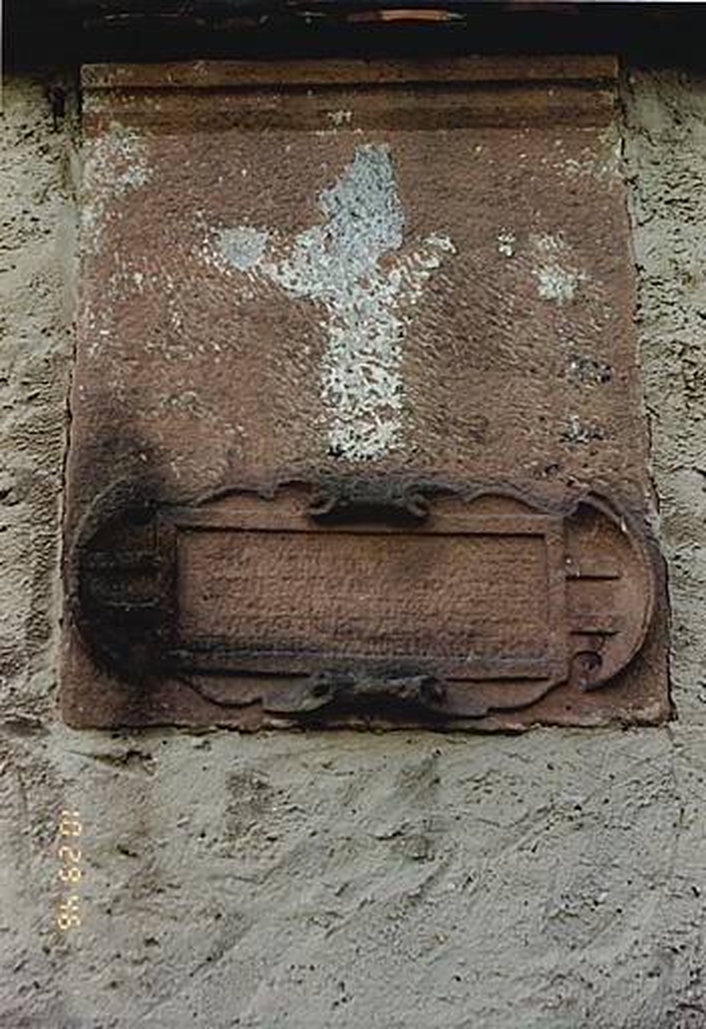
Measured from the camera, the mounted wall plaque at pixel (x=359, y=400) is 3.3 m away.
Relative to the camera, pixel (x=17, y=674) sits at a depth of 3.2 m.
Relative to the camera, pixel (x=646, y=708) sits at a depth of 3.2 m.
